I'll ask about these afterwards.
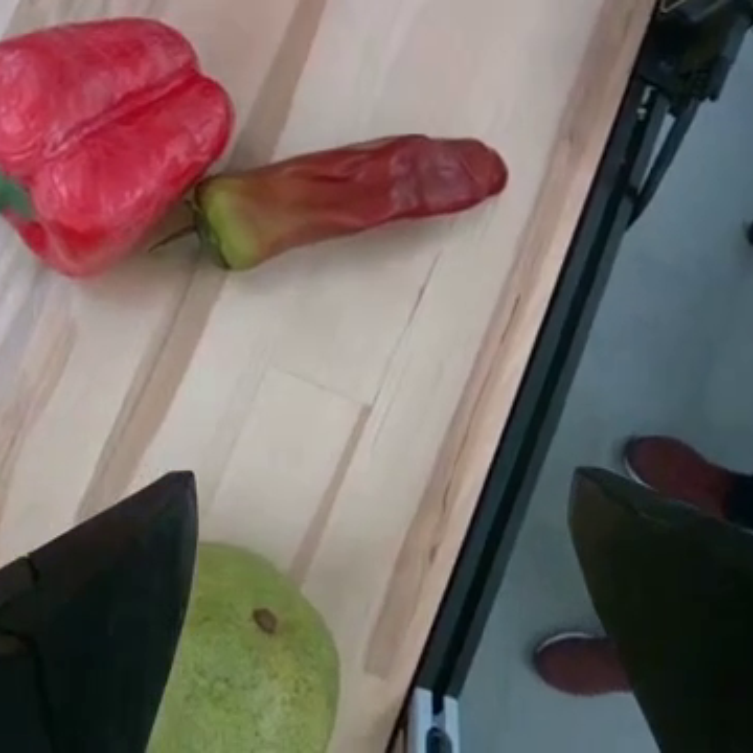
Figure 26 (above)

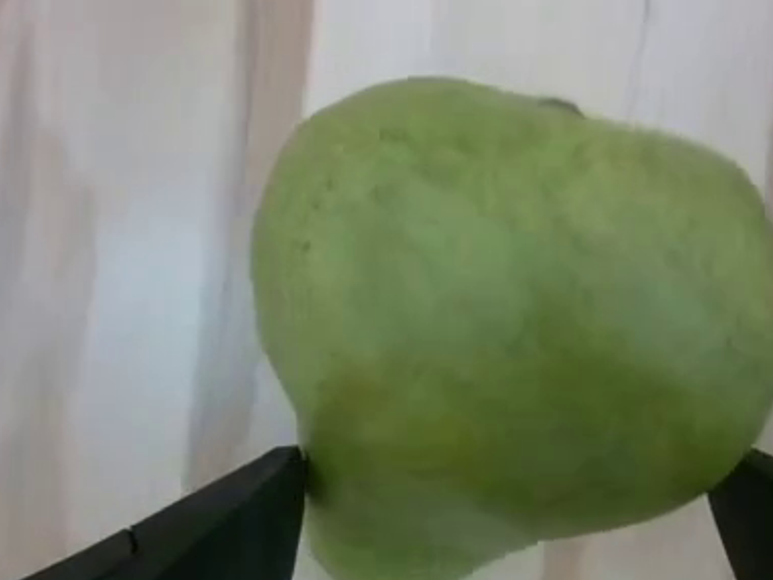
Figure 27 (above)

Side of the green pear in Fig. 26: left.
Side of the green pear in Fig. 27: right.
